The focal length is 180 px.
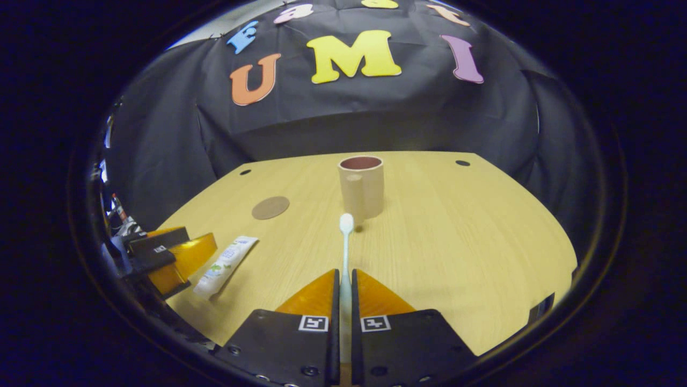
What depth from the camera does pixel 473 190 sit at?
0.336 metres

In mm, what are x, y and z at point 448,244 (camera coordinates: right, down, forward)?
(155, 79, 216)

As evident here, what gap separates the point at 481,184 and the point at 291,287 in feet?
1.625

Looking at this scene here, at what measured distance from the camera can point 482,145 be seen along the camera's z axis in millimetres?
539

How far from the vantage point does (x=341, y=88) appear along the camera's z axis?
21.25 inches

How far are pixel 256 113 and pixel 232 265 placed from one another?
2.407 feet

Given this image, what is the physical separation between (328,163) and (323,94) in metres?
0.328

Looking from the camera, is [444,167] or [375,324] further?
[444,167]

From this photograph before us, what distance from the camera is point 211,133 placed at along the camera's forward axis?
2.165 ft

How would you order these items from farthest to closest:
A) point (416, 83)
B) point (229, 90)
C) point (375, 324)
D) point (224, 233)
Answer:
point (229, 90), point (416, 83), point (224, 233), point (375, 324)

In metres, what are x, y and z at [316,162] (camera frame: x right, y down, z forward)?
(-0.109, -0.151, 0.617)

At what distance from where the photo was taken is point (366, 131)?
2.056 feet

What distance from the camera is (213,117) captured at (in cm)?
60.7

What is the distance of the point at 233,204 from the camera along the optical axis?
1.321ft

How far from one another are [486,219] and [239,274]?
0.442 metres

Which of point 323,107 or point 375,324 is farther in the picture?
point 323,107

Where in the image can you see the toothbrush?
[345,247]

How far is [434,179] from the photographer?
0.411 m
